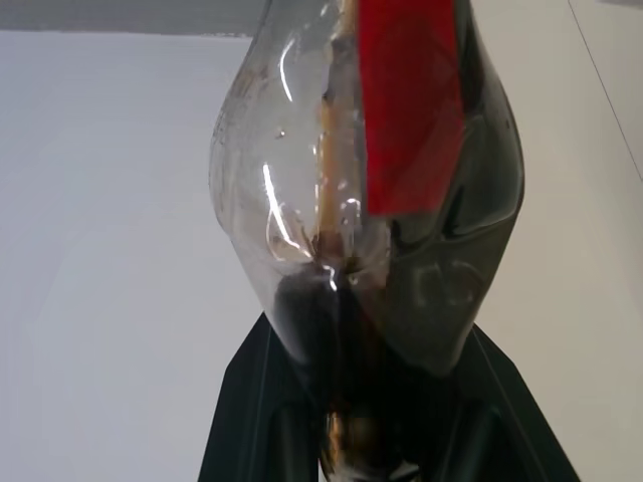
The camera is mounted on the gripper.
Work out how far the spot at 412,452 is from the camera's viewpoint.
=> 6.6 cm
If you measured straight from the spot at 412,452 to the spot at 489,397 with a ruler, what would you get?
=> 1.6 cm
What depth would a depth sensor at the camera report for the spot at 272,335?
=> 7.3 cm
